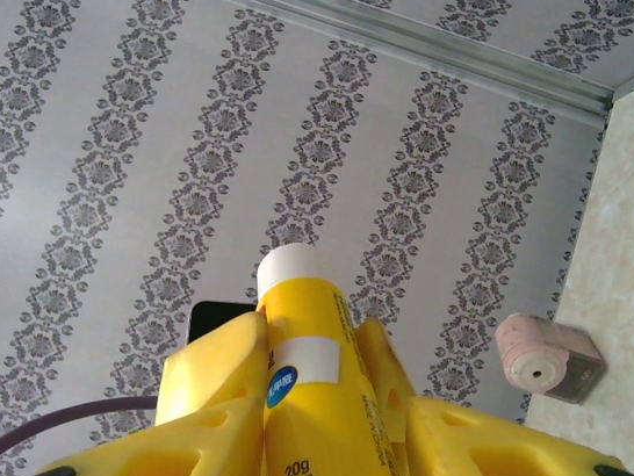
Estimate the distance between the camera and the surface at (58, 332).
60.3 centimetres.
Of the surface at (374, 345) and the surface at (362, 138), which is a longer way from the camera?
The surface at (362, 138).
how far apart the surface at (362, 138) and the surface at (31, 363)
53.0 centimetres.
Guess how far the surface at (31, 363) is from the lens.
59.9 centimetres.
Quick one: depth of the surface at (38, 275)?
60.8 centimetres.
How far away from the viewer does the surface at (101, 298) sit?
60.8 centimetres.
